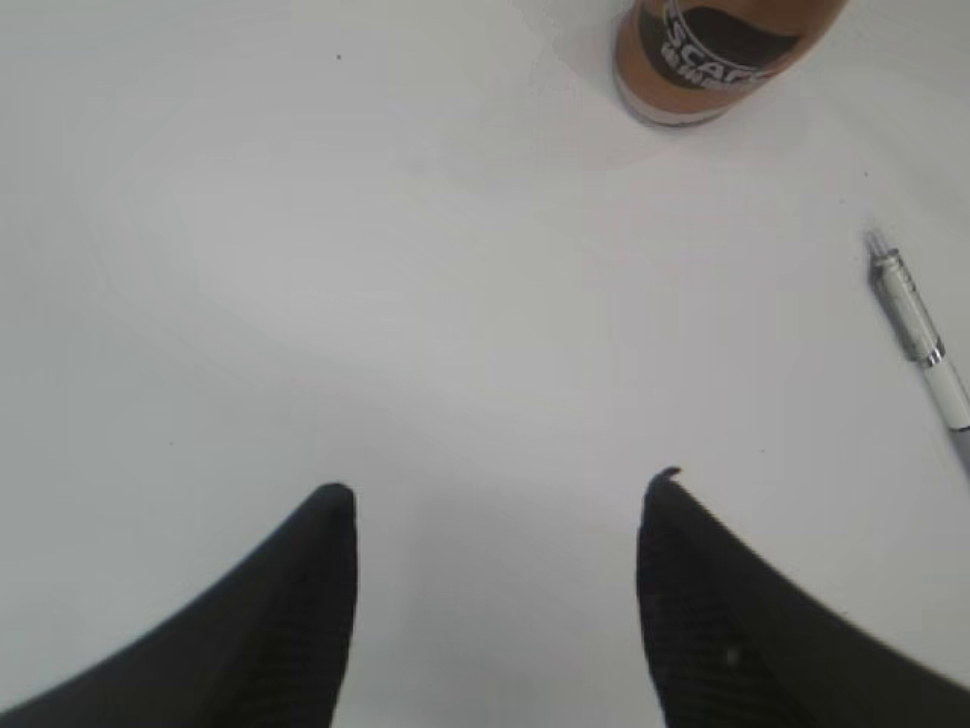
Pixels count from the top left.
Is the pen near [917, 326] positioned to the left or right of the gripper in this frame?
Right.
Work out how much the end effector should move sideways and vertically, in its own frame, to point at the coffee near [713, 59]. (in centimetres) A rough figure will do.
Right by 7 cm, then up by 7 cm.
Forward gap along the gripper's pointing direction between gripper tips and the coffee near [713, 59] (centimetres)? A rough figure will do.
17 cm.
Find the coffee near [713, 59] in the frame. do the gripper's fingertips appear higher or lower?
Lower.
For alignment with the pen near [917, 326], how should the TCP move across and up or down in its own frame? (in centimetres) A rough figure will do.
Right by 18 cm, then down by 4 cm.
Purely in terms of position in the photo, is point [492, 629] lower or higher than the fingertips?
Lower.
